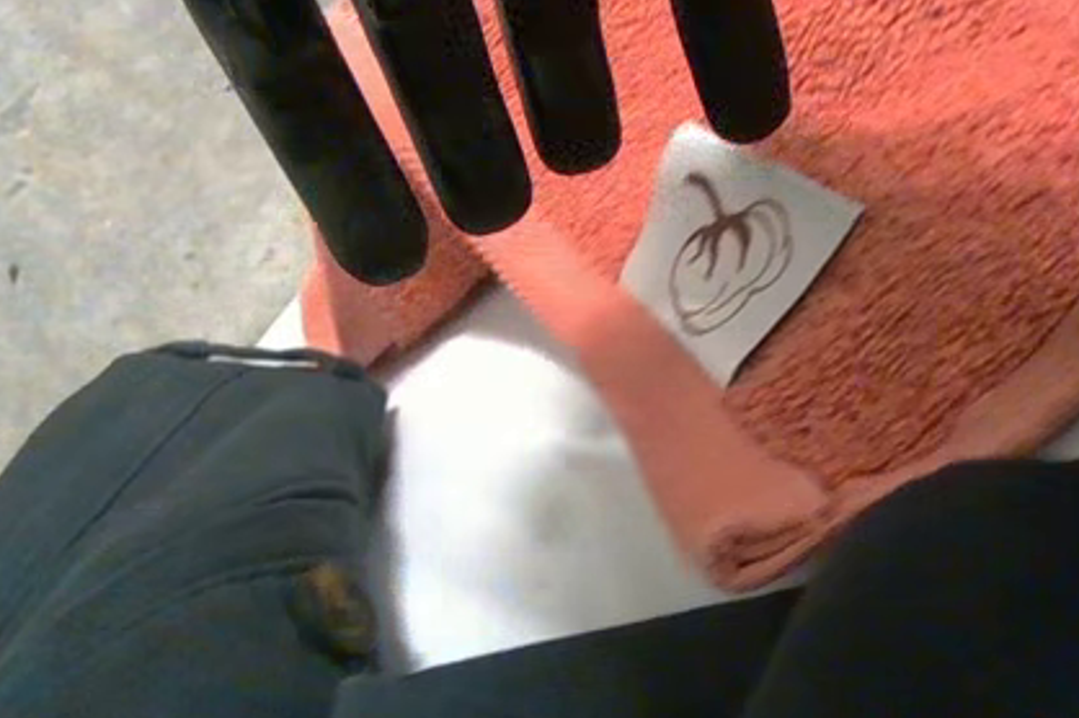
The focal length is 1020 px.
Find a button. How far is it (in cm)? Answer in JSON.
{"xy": [331, 610], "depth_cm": 15.3}
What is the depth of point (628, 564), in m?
0.15
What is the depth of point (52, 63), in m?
0.46
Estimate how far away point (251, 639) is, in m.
0.14
